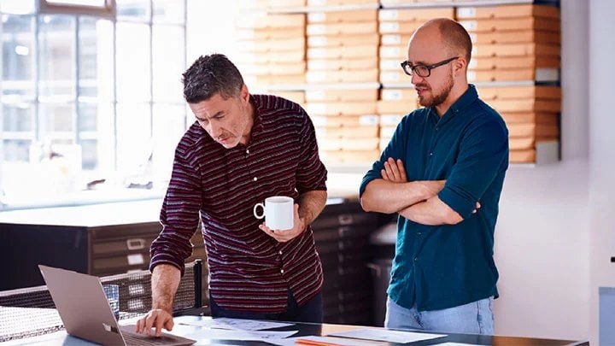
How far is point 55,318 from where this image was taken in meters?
3.77

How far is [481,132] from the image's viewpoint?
3607mm

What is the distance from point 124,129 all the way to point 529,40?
8.50ft

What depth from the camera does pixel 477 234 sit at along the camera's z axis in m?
3.61

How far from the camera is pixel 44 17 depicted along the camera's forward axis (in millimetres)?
6668

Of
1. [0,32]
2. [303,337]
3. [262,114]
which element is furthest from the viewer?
[0,32]

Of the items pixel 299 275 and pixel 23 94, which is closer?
pixel 299 275

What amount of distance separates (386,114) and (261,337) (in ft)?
13.0

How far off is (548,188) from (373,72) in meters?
1.27

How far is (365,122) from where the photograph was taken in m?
7.09

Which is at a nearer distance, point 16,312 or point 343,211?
point 16,312

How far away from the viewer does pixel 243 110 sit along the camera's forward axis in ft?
11.7

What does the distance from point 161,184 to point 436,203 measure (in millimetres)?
4077

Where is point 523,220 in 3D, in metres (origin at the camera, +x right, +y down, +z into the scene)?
(1.32, 0.29, 7.00)

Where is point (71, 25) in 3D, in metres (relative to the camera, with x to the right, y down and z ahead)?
(-1.42, -0.89, 6.88)

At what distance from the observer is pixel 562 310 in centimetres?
692

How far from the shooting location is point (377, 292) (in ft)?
23.9

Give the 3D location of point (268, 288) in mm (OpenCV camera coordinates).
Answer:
(-124, 367, 3652)

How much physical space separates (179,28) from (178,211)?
4.32m

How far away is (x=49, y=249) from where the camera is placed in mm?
5496

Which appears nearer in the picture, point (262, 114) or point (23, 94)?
point (262, 114)

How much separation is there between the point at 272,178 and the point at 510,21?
3.24m

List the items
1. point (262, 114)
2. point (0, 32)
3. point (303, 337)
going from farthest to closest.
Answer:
1. point (0, 32)
2. point (262, 114)
3. point (303, 337)
